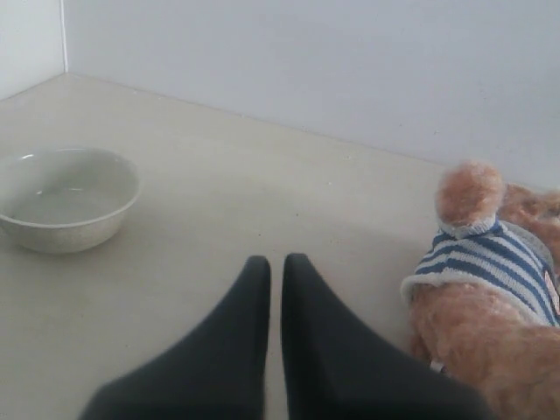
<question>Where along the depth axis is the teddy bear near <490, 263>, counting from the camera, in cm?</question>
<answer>Approx. 30.0 cm.</answer>
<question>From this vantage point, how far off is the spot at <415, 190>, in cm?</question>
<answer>Approx. 58.9 cm.</answer>
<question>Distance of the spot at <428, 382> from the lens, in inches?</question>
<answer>Approx. 2.5 in.</answer>
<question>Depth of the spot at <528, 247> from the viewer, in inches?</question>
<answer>Approx. 13.0 in.</answer>
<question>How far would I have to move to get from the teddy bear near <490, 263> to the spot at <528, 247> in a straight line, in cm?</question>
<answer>Approx. 5.4 cm.</answer>
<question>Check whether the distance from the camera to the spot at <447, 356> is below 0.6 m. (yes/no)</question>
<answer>Yes.</answer>
